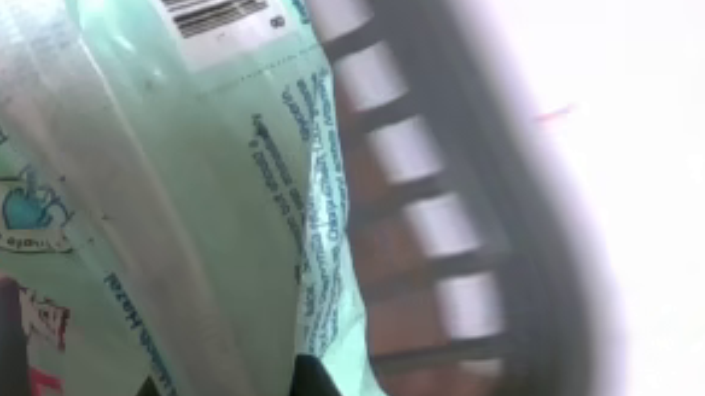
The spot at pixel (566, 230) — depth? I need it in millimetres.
322
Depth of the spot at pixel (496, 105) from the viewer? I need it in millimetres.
326
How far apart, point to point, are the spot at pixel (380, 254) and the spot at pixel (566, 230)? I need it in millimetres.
82
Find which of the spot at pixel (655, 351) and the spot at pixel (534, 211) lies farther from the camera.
spot at pixel (655, 351)
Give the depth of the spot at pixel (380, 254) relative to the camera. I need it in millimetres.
363
